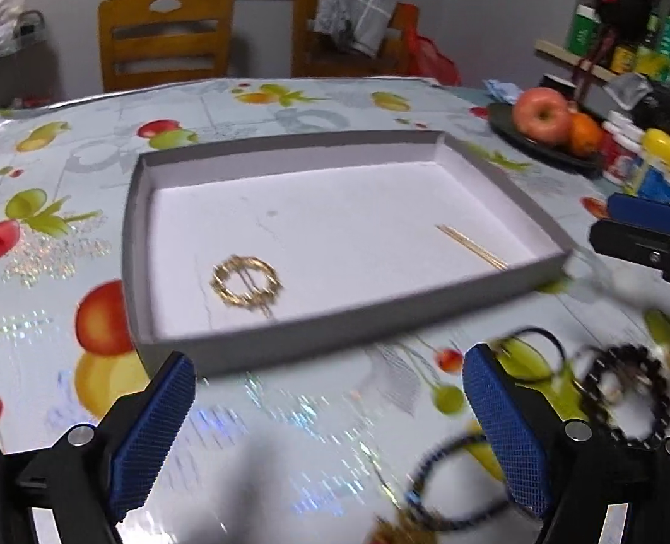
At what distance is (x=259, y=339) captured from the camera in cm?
17.3

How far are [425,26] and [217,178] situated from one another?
1.418 meters

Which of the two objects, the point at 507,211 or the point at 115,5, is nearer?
the point at 507,211

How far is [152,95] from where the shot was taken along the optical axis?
470 millimetres

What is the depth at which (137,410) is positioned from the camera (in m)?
0.080

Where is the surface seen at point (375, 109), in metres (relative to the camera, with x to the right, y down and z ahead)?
(0.058, -0.228, 0.513)

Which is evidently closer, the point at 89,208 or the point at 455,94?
the point at 89,208

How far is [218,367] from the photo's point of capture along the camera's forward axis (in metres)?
0.179

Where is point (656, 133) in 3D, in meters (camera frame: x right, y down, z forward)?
(0.451, -0.186, 0.377)

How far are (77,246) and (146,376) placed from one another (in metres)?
0.130

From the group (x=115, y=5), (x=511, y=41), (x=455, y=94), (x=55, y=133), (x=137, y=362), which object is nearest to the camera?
(x=137, y=362)

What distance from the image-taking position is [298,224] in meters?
0.285

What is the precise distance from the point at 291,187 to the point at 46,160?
27.9cm

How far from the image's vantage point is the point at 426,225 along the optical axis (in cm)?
30.4

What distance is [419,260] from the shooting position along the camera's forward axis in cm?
27.2

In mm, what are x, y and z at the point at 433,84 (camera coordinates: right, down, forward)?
(186, -352, 654)

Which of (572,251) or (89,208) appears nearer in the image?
(572,251)

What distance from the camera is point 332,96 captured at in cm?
53.2

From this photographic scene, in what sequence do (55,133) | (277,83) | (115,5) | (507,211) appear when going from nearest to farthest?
(507,211), (55,133), (277,83), (115,5)

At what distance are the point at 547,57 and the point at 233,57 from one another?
103.0 cm

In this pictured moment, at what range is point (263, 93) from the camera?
1.675 ft

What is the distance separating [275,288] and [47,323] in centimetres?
14.7

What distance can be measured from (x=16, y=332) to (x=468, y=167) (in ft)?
1.295
